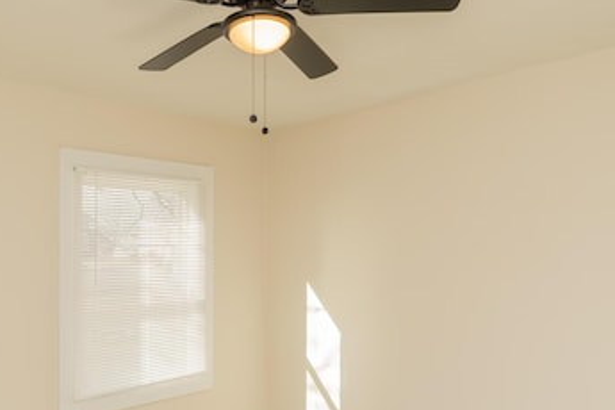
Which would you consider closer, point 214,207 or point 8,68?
point 8,68

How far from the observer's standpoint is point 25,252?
3088 mm

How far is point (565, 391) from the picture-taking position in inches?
112

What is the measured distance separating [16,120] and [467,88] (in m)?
2.77

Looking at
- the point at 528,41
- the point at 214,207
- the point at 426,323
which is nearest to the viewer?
the point at 528,41

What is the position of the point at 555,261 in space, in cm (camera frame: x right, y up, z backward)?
(134, -31, -294)

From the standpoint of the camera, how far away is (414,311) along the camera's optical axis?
351 centimetres

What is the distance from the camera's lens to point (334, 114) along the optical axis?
4.05 metres

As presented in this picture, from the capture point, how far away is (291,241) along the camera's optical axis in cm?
433

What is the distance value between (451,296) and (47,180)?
8.70 ft

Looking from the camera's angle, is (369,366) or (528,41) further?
(369,366)

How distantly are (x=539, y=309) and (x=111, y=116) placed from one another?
2.95 metres

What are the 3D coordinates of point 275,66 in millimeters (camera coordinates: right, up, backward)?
(-191, 768, -2992)

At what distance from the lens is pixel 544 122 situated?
303 cm

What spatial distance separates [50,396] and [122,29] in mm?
2259

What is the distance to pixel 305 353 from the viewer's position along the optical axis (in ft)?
13.6

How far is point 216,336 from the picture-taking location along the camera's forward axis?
162 inches

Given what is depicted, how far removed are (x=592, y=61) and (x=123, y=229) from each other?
2975 millimetres

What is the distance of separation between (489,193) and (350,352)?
151 cm

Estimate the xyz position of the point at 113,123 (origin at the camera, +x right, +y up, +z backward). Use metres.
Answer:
(-1.35, 0.55, -3.57)

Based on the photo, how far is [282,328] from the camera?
4350 mm

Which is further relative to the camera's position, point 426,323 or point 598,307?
point 426,323

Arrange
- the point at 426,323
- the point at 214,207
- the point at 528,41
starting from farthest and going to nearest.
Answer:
the point at 214,207 > the point at 426,323 > the point at 528,41
